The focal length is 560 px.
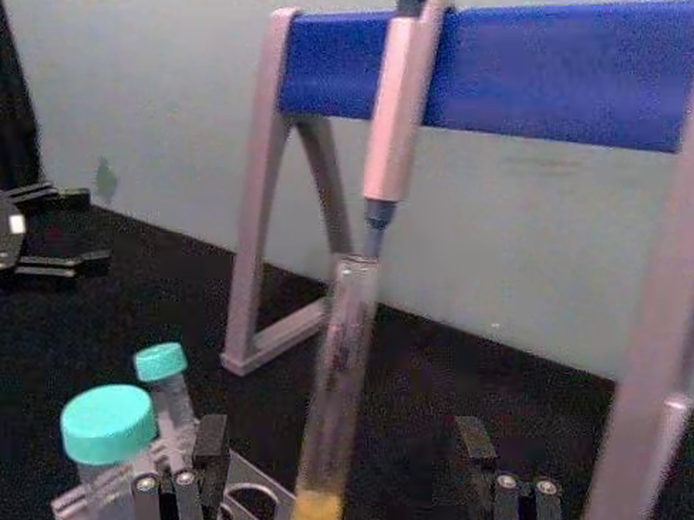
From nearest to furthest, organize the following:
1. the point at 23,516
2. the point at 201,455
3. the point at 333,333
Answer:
the point at 201,455, the point at 333,333, the point at 23,516

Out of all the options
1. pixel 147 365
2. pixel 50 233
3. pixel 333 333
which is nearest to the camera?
pixel 333 333

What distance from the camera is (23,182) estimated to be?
93.9cm

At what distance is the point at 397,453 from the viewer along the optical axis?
36.8 centimetres

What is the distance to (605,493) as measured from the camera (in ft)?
0.946

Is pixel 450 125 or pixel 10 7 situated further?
pixel 10 7

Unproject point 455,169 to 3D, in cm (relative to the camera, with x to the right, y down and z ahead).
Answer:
(9.0, -7.6, 47.3)

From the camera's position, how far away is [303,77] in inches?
15.43

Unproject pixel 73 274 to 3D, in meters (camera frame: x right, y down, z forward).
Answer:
(-0.182, 0.010, 0.361)

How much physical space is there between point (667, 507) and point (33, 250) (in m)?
0.718

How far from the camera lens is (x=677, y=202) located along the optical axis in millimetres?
257

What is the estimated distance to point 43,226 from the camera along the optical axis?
0.790 meters

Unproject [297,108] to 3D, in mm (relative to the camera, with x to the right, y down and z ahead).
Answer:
(-35, -108, 397)

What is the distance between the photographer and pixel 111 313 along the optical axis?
21.48 inches

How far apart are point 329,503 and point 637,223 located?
12.02 inches

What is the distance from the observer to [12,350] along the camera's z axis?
0.480 metres

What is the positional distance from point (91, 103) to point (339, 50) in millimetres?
572

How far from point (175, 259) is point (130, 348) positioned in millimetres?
204

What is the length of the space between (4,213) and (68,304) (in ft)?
0.652

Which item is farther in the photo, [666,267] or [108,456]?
[666,267]

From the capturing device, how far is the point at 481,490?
143 millimetres

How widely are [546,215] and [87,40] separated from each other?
659 millimetres

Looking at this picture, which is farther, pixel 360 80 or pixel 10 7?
pixel 10 7
